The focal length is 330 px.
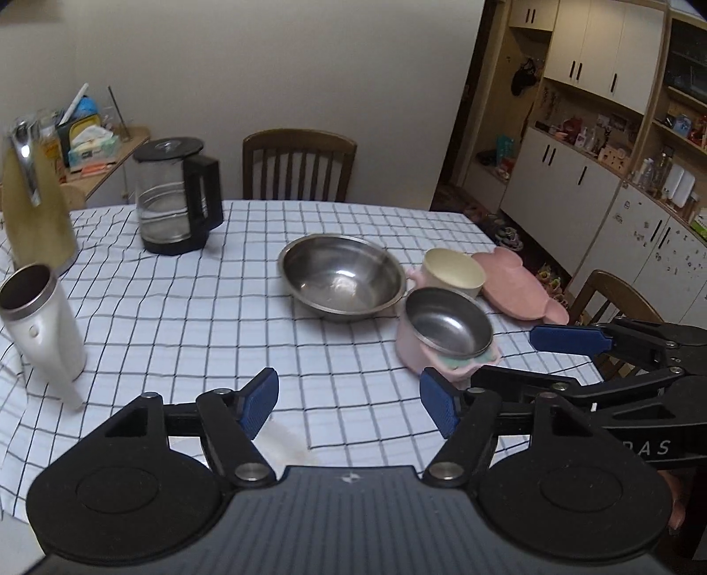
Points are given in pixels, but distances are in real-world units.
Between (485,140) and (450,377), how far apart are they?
320.2cm

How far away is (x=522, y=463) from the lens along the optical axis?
57 mm

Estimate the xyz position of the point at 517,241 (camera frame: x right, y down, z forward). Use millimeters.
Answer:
(1358, -431, 2413)

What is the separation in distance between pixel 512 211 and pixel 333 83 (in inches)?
79.32

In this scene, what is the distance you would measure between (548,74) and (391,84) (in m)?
1.751

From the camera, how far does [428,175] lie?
1.454 meters

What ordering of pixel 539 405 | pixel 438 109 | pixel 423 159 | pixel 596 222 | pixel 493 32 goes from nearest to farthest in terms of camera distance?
pixel 539 405
pixel 438 109
pixel 423 159
pixel 596 222
pixel 493 32

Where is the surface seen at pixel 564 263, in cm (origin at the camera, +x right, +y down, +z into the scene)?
(154.4, -22.8, 202.0)

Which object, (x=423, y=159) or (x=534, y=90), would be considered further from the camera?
(x=534, y=90)

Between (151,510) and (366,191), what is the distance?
149.0cm

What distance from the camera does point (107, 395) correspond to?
299 millimetres

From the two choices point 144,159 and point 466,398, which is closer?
point 466,398

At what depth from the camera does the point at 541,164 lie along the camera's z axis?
2.097 meters

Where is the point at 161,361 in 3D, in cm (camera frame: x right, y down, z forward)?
(-23.2, 8.2, 35.4)

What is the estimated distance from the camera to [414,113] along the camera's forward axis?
123.2 cm

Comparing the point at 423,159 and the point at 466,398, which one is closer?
the point at 466,398

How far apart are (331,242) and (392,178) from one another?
1.013 m

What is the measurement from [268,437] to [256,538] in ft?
0.905

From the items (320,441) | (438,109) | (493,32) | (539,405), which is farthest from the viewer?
(493,32)

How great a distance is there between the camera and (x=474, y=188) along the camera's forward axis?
2981 mm

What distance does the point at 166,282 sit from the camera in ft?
1.507

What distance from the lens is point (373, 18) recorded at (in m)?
0.924

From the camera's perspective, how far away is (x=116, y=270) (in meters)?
0.456
